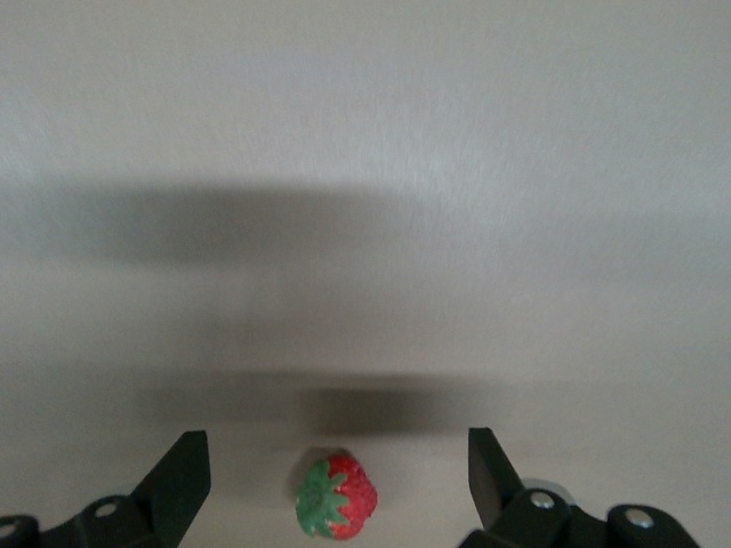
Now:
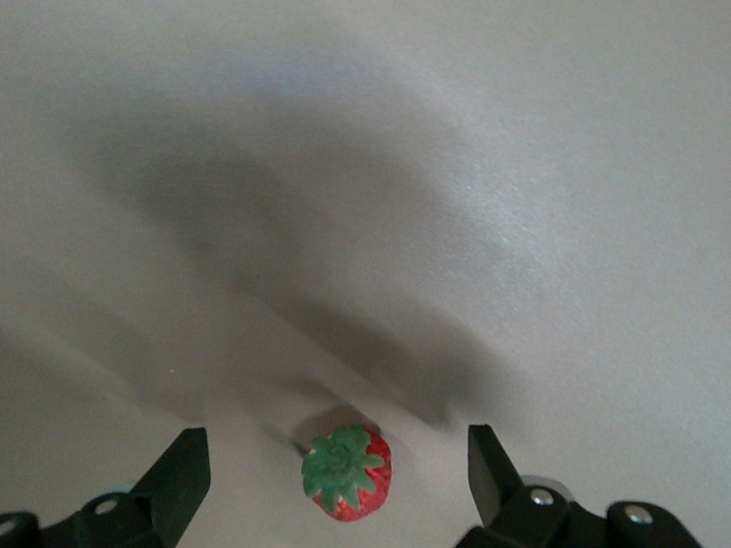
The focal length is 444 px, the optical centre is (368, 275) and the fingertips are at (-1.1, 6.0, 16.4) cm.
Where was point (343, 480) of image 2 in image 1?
[322, 509]
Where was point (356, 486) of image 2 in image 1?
[335, 507]
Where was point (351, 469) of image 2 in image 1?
[324, 497]
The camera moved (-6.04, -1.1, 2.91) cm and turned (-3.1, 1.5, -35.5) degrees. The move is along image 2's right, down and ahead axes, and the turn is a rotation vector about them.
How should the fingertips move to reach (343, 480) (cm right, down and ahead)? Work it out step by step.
Match in image 1: (322, 509)
Lens distortion: small
Corrected for the turn = (322, 509) rotated by (3.1, -1.5, 35.5) degrees = (194, 410)
Shift in x = 194 - 343 = -149 px
Pixels from centre = 194 - 368 = -174 px
Depth = (focal length * move right - pixels from centre * move ahead) / shift = (444 * (-6.04) - (-174) * 2.91) / (-149) = (-2681.76 - (-506.34)) / (-149) = -2175.42 / (-149) = 14.6 cm
Right of the camera = (x - centre x) * depth / focal length = (343 - 368) * 14.6 / 444 = -0.8 cm
Down from the camera = (y - centre y) * depth / focal length = (480 - 275) * 14.6 / 444 = 6.7 cm
From the fingertips = (right, down, depth) - fingertips = (-0.8, 6.7, 14.6) - (-1.1, 6.0, 16.4) = (0.3, 0.7, -1.8) cm
Between the fingers? yes
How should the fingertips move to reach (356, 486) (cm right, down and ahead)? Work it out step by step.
Match in image 1: (335, 507)
Lens distortion: small
Corrected for the turn = (335, 507) rotated by (3.1, -1.5, 35.5) degrees = (206, 416)
Shift in x = 206 - 356 = -150 px
Pixels from centre = 206 - 368 = -162 px
Depth = (focal length * move right - pixels from centre * move ahead) / shift = (444 * (-6.04) - (-162) * 2.91) / (-150) = (-2681.76 - (-471.42)) / (-150) = -2210.34 / (-150) = 14.7 cm
Right of the camera = (x - centre x) * depth / focal length = (356 - 368) * 14.7 / 444 = -0.4 cm
Down from the camera = (y - centre y) * depth / focal length = (486 - 275) * 14.7 / 444 = 7.0 cm
From the fingertips = (right, down, depth) - fingertips = (-0.4, 7.0, 14.7) - (-1.1, 6.0, 16.4) = (0.7, 1.0, -1.7) cm
Between the fingers? yes
